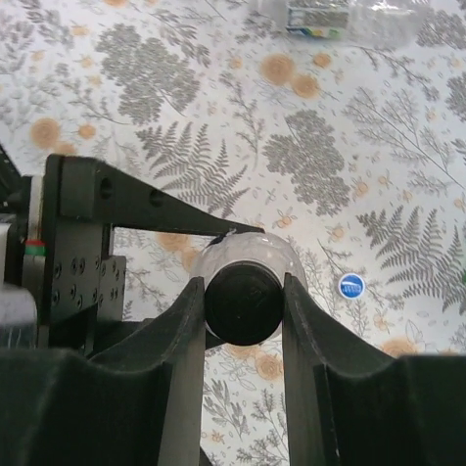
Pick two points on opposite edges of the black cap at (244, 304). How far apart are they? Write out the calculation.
Real span: about 2.9 cm
Endpoints: (244, 261), (244, 345)
Span in pixels = 345 - 261 = 84 px
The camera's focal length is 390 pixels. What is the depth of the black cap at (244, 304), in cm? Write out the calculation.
Distance from the camera = focal length * real span / span in pixels = 390 * 2.9 / 84 = 13.5 cm
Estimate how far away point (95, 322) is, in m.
0.18
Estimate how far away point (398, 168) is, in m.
0.45
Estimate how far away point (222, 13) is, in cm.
48.5
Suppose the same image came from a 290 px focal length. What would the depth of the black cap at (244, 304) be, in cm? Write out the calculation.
Distance from the camera = focal length * real span / span in pixels = 290 * 2.9 / 84 = 10.0 cm
